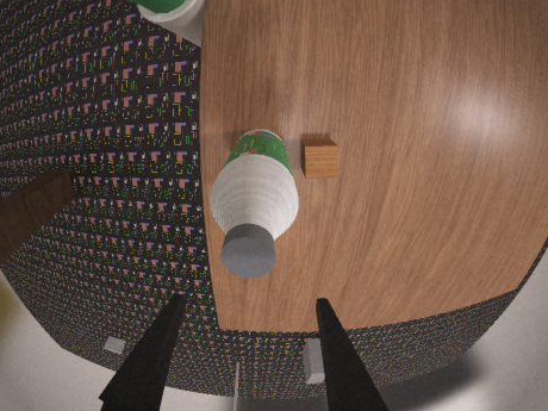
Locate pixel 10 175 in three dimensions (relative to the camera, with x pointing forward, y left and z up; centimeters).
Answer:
(112.5, 243.5, 26.3)

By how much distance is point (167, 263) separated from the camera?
1534 mm

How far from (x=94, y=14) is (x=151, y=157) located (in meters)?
0.996

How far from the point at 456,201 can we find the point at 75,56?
6.006 ft

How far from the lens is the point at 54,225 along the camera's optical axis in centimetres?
137.7

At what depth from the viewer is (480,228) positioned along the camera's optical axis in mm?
382

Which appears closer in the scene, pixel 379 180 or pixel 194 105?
pixel 379 180

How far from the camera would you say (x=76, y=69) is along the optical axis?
862 mm

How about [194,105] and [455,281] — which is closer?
[455,281]

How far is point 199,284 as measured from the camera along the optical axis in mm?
1629

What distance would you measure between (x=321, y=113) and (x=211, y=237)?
251 millimetres

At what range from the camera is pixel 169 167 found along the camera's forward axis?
1197mm

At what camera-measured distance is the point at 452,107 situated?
267 mm

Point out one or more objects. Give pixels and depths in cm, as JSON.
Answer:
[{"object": "bottle", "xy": [254, 203], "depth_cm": 14.3}, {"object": "cube", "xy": [319, 159], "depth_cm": 26.8}]

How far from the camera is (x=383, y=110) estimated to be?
0.276 m

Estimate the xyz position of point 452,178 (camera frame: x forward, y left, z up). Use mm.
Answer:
(324, -313, 47)

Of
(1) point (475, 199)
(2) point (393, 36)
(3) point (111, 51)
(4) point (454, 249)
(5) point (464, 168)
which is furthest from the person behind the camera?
(3) point (111, 51)

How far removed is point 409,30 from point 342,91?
144 millimetres
